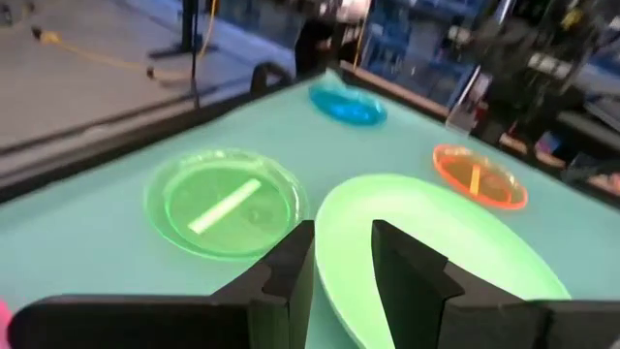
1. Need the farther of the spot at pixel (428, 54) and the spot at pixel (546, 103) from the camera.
the spot at pixel (428, 54)
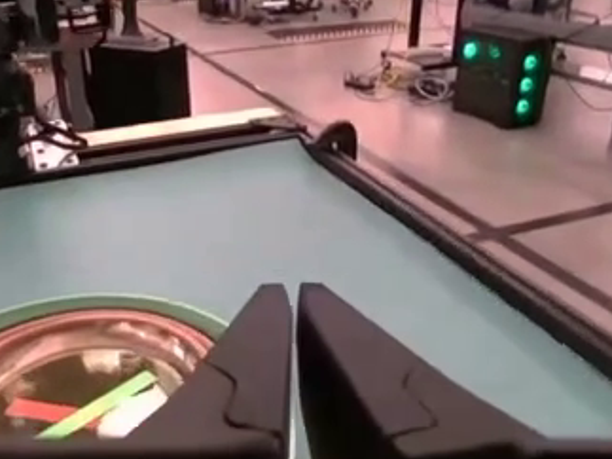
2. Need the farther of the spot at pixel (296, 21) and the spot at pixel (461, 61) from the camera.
the spot at pixel (296, 21)
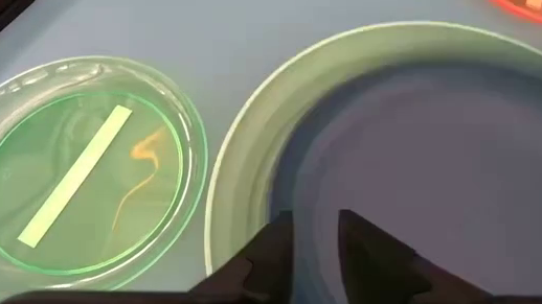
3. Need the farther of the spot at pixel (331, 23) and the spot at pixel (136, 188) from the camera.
the spot at pixel (331, 23)
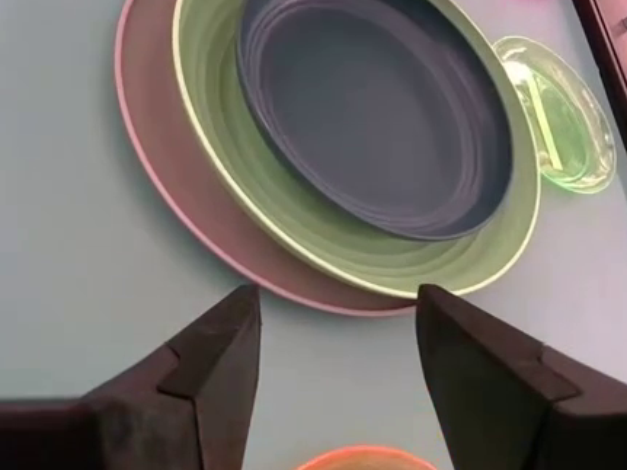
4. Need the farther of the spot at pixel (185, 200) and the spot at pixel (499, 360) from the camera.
the spot at pixel (185, 200)
